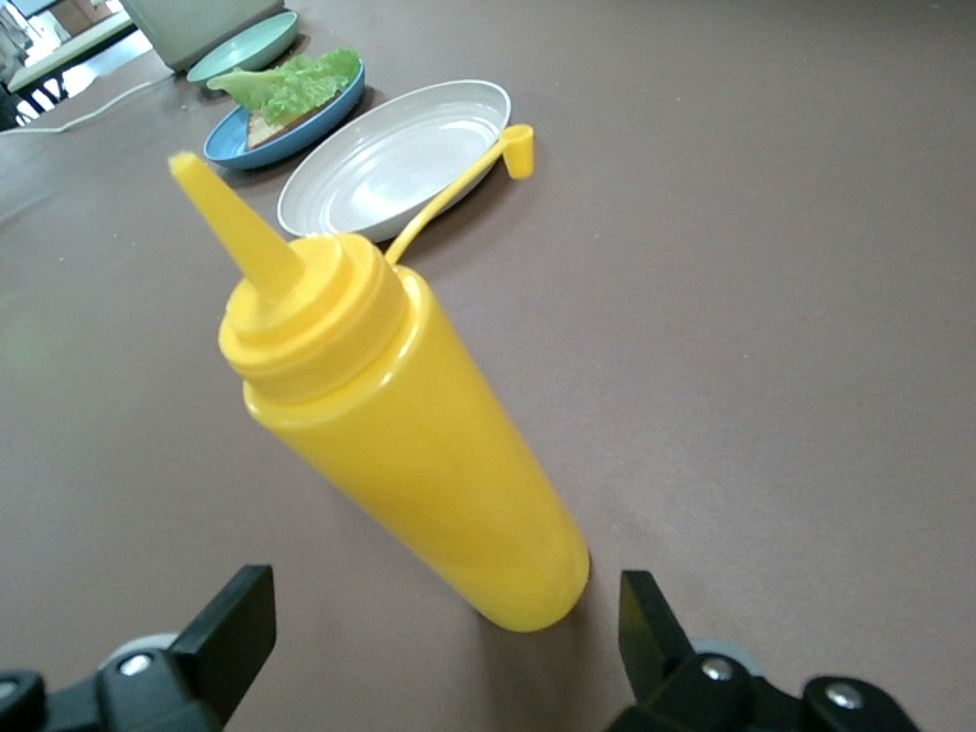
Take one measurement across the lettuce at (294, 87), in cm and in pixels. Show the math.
Physical size ≈ 13.7 cm
Endpoints: (236, 100), (356, 74)
Size in the image = √((356 − 236)² + (100 − 74)²) = 123 px
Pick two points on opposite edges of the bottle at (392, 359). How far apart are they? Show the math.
Physical size ≈ 4.3 cm
Endpoints: (307, 459), (439, 305)
Size in the image = √((439 − 307)² + (459 − 305)²) = 203 px
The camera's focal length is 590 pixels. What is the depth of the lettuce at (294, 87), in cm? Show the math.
Depth = focal length × physical size ÷ size in the image = 590 × 13.7 ÷ 123 = 65.7 cm
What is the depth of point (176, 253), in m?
0.552
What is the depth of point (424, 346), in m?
0.115
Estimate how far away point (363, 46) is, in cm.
76.8
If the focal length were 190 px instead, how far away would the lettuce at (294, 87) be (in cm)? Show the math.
Depth = focal length × physical size ÷ size in the image = 190 × 13.7 ÷ 123 = 21.2 cm
